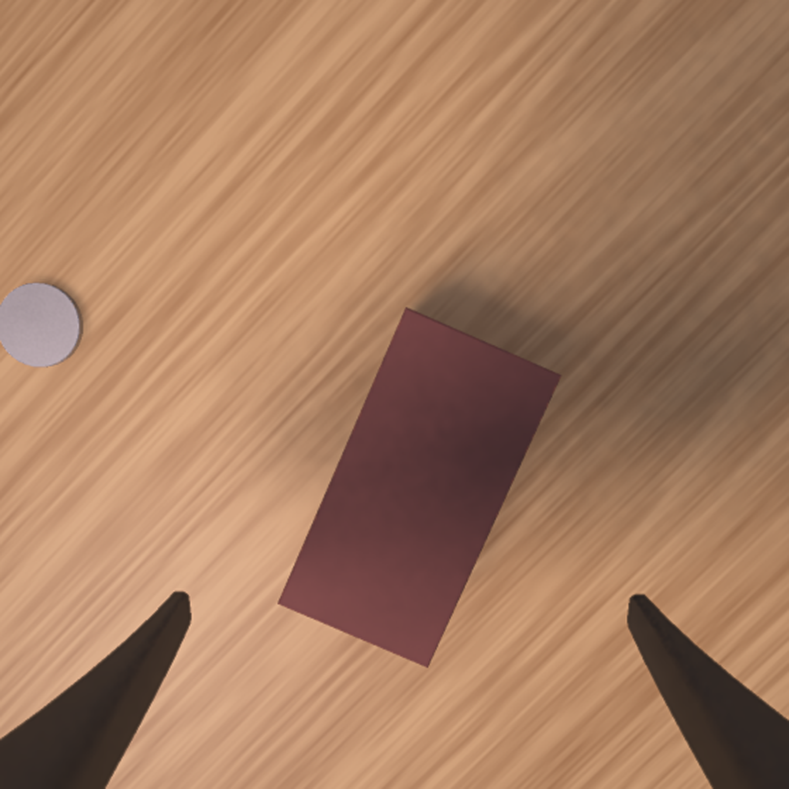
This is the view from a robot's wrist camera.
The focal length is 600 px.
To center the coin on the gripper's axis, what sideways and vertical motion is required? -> left by 9.2cm, then up by 4.7cm
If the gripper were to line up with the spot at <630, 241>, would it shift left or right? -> right
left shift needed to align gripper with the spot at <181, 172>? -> yes
